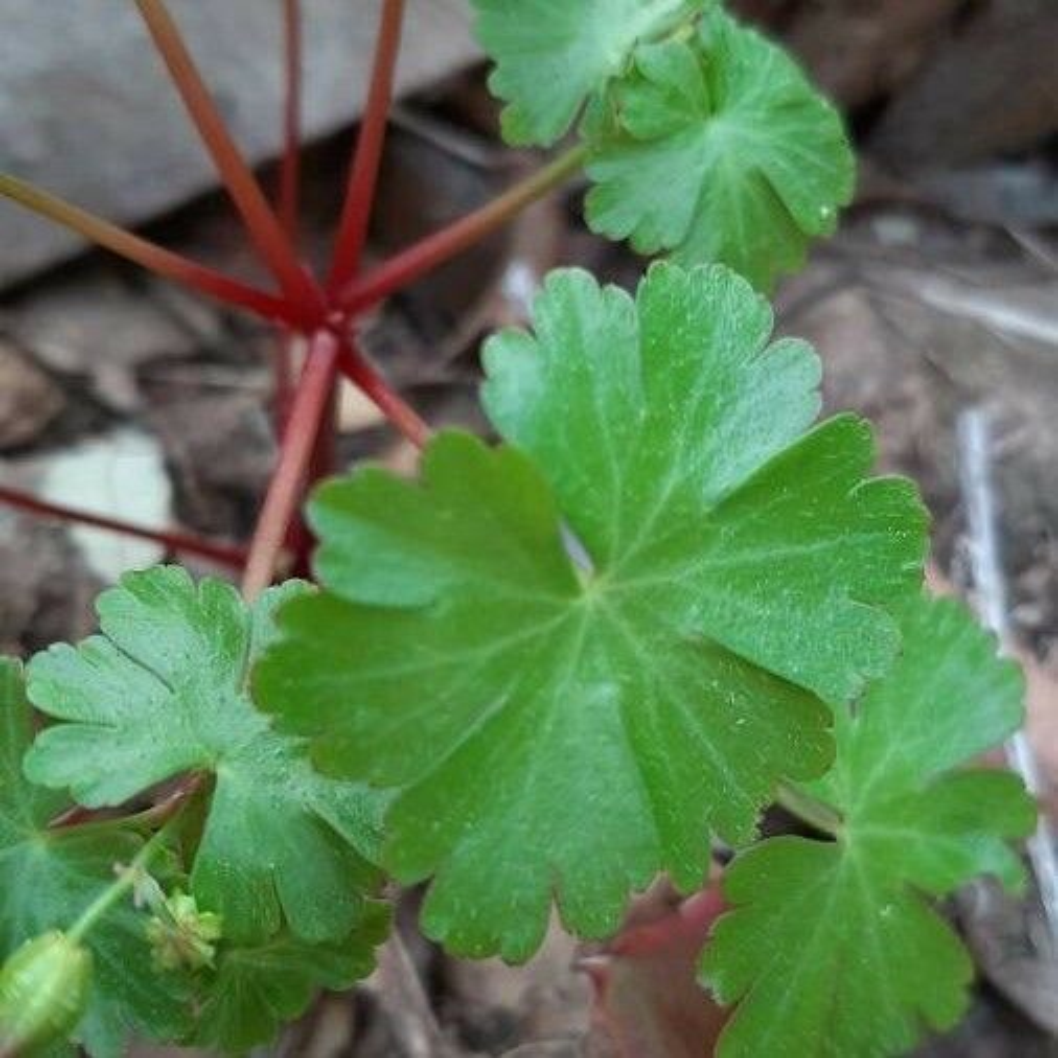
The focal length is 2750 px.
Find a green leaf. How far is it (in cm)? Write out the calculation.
Location: (603, 636)
Edge pixels: (396, 868), (797, 348)
Size in pixels = √((797 − 396)² + (868 − 348)²) = 657 px
Actual size ≈ 4.3 cm
Distance from the camera = focal length × actual size ÷ size in pixels = 2750 × 4.3 ÷ 657 = 18.0 cm
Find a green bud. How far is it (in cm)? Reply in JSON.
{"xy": [182, 933], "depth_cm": 17.5}
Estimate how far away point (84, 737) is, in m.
0.18
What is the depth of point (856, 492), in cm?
18.3
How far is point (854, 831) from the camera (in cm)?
20.2
